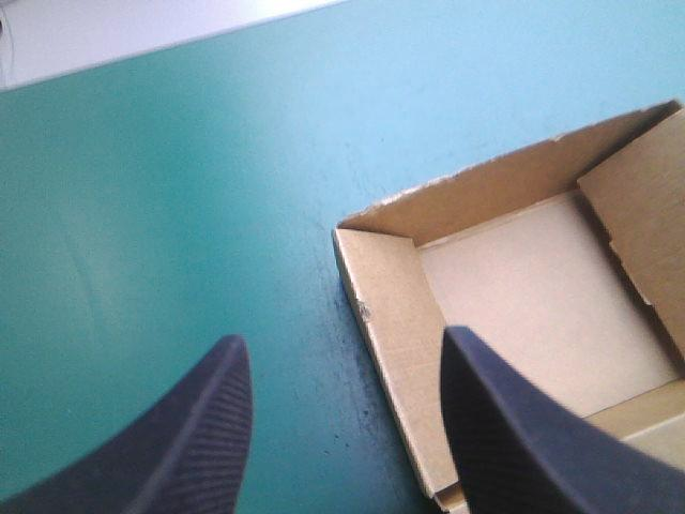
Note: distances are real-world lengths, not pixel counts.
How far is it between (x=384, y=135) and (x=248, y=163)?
13.7 cm

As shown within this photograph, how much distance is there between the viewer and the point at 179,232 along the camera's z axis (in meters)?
0.50

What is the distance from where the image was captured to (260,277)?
477 millimetres

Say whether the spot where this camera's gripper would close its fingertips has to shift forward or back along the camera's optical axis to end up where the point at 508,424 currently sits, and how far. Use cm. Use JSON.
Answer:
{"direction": "back", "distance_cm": 4.2}

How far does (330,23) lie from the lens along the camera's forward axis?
0.58 meters

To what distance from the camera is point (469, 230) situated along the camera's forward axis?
1.567 ft

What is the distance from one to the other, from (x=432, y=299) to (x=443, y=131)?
0.18 meters

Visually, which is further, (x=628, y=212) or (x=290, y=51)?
(x=290, y=51)

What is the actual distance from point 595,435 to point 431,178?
440mm

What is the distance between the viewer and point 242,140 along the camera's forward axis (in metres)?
0.53

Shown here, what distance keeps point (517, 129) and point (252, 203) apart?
0.878ft

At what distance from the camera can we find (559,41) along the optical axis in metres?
0.56

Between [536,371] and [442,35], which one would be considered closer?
[536,371]

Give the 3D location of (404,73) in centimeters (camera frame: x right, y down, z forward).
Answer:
(6.8, -16.4, 55.2)

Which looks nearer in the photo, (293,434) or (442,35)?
(293,434)

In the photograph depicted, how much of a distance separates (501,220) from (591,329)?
0.12m

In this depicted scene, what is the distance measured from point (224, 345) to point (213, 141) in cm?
44.8

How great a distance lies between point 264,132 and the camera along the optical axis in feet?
1.75

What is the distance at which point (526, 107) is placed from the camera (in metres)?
0.53

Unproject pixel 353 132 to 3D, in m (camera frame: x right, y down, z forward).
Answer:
(0.015, -0.098, 0.527)

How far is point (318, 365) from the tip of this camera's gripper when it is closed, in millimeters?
338

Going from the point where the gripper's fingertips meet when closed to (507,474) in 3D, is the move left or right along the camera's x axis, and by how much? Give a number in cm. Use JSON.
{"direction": "right", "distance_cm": 2.3}

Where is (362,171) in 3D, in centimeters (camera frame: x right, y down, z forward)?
(2.3, -5.7, 51.1)

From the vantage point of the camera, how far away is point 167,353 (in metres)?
0.46

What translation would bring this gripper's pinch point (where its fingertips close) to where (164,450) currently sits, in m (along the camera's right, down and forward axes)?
(-0.026, -0.001, -0.046)
